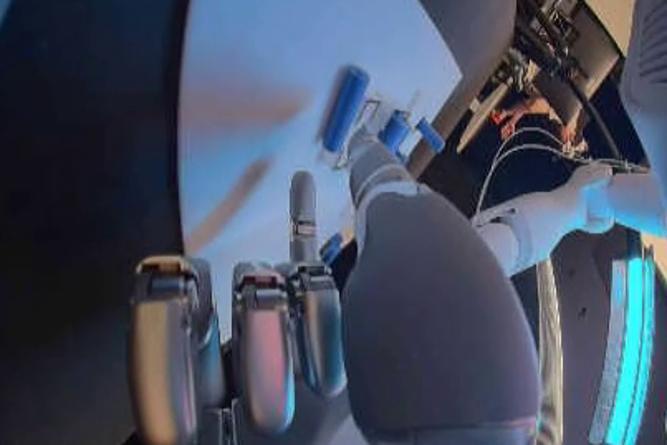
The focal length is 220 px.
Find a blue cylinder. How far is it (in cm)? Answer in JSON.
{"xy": [350, 100], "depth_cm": 12.6}
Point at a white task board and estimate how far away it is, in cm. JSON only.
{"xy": [263, 88], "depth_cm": 9.5}
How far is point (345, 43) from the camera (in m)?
0.109
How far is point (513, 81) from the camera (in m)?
1.049
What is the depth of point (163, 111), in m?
0.064
